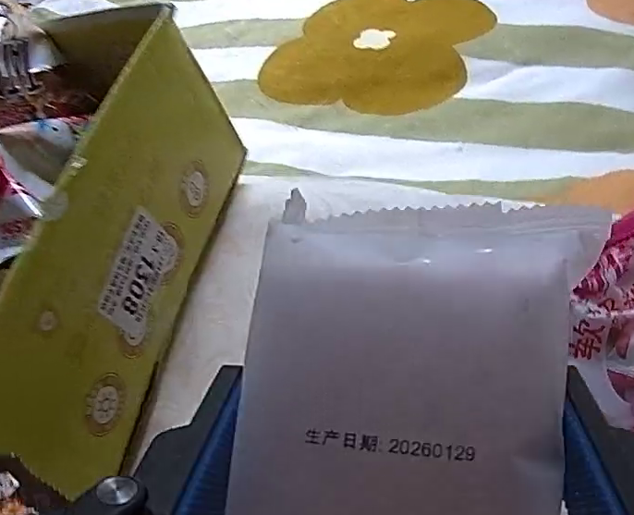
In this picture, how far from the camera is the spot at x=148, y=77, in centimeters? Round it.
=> 25 centimeters
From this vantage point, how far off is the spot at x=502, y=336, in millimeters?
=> 100 millimeters
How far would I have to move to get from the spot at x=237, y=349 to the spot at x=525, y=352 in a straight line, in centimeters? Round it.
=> 21 centimeters
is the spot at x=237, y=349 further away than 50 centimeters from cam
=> nope
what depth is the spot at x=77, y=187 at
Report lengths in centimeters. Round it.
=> 22 centimeters
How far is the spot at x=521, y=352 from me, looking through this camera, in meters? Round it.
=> 0.10 meters
